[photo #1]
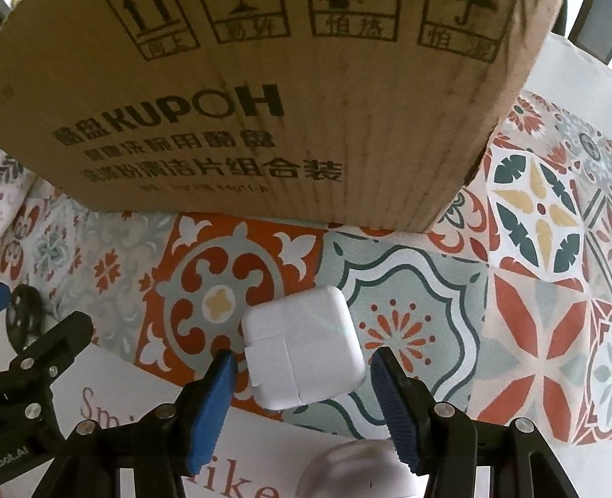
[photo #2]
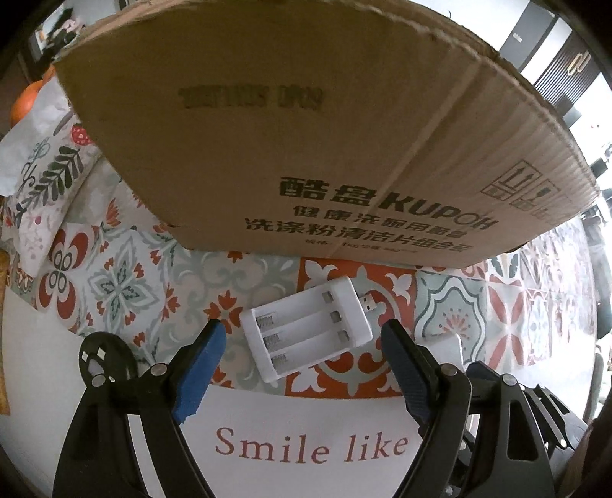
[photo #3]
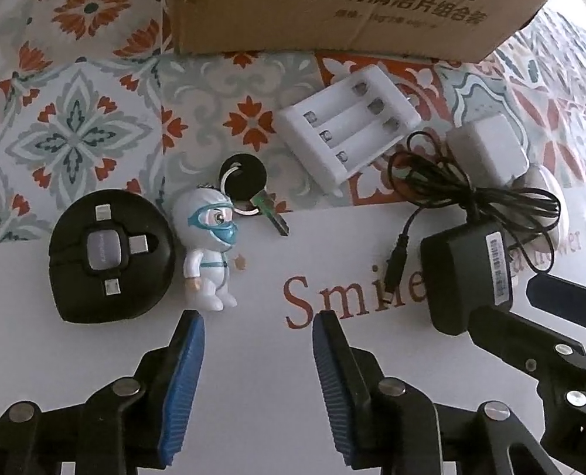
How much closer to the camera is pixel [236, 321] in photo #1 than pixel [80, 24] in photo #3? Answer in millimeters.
23 mm.
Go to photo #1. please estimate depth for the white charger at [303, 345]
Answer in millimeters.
~105 mm.
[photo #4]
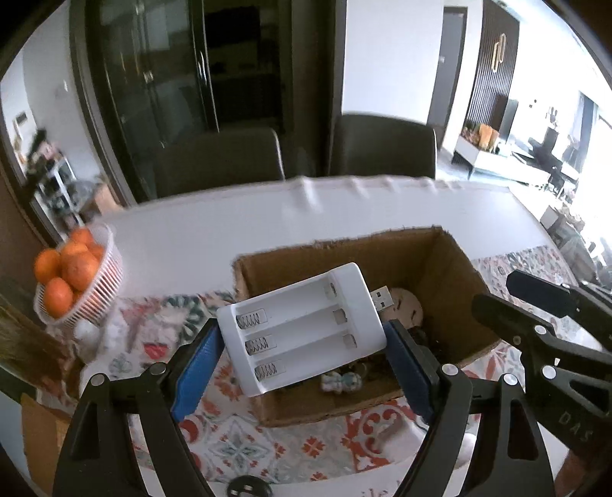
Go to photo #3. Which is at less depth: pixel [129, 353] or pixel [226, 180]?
Pixel [129, 353].
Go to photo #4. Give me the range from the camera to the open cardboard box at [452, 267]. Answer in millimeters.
~235 mm.
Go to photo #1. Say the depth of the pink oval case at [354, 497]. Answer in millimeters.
~82 mm.
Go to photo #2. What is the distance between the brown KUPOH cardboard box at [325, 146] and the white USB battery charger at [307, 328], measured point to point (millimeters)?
~115 mm.
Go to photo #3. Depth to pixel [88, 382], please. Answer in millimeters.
~133 mm.
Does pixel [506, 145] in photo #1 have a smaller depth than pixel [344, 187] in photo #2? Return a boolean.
False
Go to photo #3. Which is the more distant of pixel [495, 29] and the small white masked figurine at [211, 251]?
Pixel [495, 29].
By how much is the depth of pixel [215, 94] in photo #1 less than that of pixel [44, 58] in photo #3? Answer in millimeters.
84 mm.
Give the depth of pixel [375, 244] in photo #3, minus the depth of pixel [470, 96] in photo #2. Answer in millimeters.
152 mm.
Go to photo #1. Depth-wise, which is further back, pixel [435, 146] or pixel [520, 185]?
Pixel [520, 185].
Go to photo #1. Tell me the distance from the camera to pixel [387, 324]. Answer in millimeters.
~132 mm.
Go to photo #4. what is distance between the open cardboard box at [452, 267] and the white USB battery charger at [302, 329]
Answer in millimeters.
~215 mm.
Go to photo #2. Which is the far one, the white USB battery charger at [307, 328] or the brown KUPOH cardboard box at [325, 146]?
The white USB battery charger.
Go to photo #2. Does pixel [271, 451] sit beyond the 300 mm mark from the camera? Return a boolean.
False
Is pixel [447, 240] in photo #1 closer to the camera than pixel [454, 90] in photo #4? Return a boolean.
True
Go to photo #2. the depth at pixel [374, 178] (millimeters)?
~70 mm.
